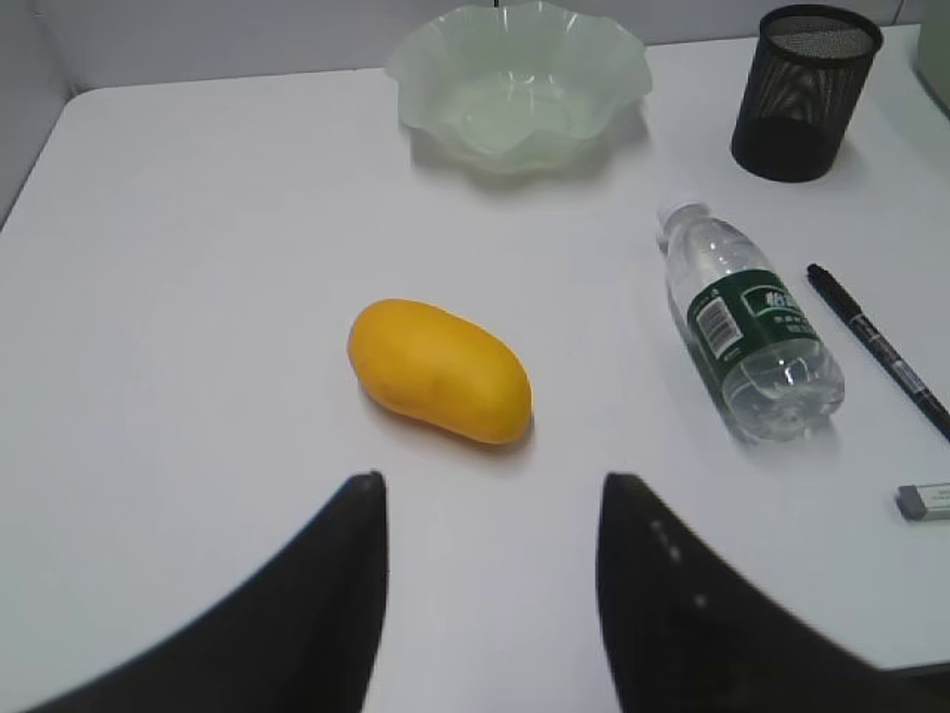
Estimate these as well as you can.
Q1. Which direction should a lid resting on the mango at (426, 364) be shifted in the image to cover the pen at (833, 293) instead, left or right?
A1. right

Q2. With columns numbered from the right edge, is the column shift that would bring the pen at (833, 293) to the centre negative or positive?
A2. positive

Q3. To tow the bottle at (780, 379) further from the centre of the photo, which side of it should the rope be tied to, right or left?
A3. right

Q4. Holding the bottle at (780, 379) still, which way must the gripper be shifted, left or right as the camera sees it, to end up at the bottle at (780, 379)?
A4. right

